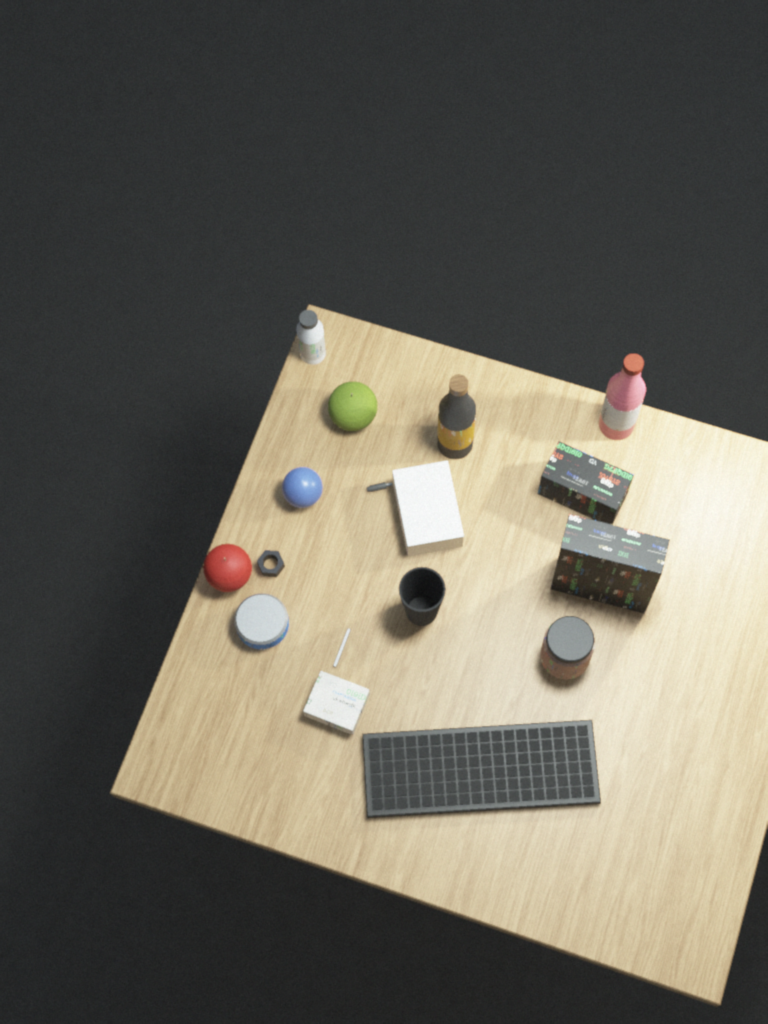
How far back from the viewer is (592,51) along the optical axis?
4010mm

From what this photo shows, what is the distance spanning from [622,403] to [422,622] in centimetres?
46.9

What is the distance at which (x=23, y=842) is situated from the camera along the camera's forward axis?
3.342 m

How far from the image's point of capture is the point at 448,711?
102.11 inches

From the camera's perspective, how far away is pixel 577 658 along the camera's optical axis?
2521 millimetres

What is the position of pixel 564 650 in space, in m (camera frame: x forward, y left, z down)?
(2.526, -0.275, 0.211)

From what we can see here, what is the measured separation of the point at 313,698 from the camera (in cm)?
257.3

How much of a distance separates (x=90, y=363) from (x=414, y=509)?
4.335 feet

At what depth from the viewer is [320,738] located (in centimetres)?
258.1

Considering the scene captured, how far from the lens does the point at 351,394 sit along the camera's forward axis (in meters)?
2.699

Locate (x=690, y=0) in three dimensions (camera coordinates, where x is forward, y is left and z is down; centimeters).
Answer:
(405.9, -75.0, -125.2)

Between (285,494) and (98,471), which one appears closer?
(285,494)

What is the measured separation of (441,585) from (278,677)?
0.982 feet

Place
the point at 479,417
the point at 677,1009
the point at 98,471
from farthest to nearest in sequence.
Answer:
the point at 98,471 > the point at 677,1009 > the point at 479,417

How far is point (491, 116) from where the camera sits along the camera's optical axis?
12.950 ft

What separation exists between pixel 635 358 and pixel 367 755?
738 mm

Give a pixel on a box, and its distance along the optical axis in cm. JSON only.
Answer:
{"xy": [585, 483], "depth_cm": 264.2}

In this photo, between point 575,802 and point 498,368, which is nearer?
point 575,802
